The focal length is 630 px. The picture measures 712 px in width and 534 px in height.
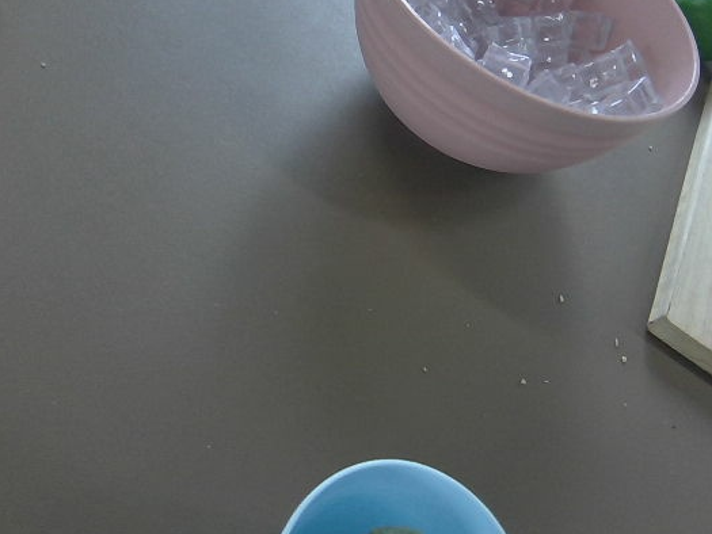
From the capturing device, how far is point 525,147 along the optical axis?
312 millimetres

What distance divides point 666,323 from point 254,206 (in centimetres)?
23.8

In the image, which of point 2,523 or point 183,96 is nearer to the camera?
point 2,523

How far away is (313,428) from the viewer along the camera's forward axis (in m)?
0.272

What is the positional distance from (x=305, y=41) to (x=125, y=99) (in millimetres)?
125

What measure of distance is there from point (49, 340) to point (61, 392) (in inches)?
0.89

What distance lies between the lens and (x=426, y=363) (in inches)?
12.11

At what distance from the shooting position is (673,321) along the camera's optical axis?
357mm

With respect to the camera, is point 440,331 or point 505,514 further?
point 440,331

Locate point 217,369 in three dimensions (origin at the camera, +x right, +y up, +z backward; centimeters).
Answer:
(-5.9, -4.4, -27.1)

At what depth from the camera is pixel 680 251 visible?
394 mm

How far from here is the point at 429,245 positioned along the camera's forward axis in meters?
0.345

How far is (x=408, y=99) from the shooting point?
0.321 metres

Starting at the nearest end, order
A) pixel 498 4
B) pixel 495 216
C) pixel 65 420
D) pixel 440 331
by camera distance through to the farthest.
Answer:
1. pixel 65 420
2. pixel 440 331
3. pixel 495 216
4. pixel 498 4

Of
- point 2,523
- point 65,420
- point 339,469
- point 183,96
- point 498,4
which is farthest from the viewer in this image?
point 498,4

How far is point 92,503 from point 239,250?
0.127 meters

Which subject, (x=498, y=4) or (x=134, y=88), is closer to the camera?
(x=134, y=88)

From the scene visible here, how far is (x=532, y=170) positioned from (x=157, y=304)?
20.6cm

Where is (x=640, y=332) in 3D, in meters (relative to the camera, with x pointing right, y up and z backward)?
(0.164, -0.038, -0.366)

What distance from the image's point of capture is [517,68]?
31.7 centimetres

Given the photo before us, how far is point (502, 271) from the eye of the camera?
1.160 ft

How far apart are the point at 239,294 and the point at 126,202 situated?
0.229 feet

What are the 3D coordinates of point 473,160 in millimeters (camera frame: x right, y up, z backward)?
(64, 58, -342)
